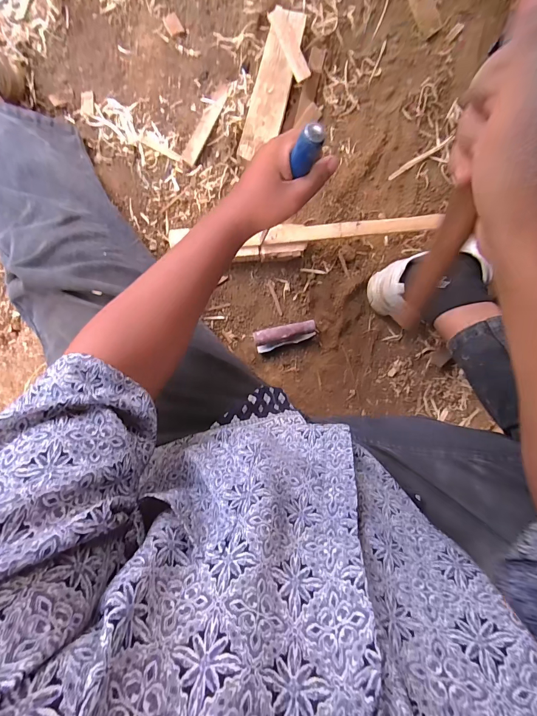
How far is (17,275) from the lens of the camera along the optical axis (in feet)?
1.275

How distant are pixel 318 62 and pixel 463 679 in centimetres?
75.6

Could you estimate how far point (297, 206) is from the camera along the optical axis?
37.0 centimetres

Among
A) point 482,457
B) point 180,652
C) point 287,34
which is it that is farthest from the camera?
point 287,34

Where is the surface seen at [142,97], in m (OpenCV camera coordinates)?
(-0.222, -0.458, 0.597)

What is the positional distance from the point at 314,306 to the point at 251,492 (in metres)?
0.393

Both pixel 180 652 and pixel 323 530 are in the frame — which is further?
pixel 323 530

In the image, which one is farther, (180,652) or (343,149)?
(343,149)

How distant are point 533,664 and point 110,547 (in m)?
0.243

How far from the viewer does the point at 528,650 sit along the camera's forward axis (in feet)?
0.594

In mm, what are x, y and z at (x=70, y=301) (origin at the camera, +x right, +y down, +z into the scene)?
(-235, -67, 402)

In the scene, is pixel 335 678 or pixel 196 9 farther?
pixel 196 9

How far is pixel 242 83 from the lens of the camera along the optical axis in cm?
57.0

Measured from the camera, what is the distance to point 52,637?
148 mm

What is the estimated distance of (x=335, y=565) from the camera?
0.217 m

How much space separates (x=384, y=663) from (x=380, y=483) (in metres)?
0.180

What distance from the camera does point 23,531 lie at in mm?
174

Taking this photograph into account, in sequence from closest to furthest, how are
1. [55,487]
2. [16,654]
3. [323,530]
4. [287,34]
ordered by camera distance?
[16,654]
[55,487]
[323,530]
[287,34]

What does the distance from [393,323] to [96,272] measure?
1.543 feet

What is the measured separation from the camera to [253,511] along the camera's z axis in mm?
237

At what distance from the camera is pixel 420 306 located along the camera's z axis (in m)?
0.589

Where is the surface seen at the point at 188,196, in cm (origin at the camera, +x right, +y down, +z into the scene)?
(-13.3, -27.0, 56.5)

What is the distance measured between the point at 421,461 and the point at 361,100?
585 mm
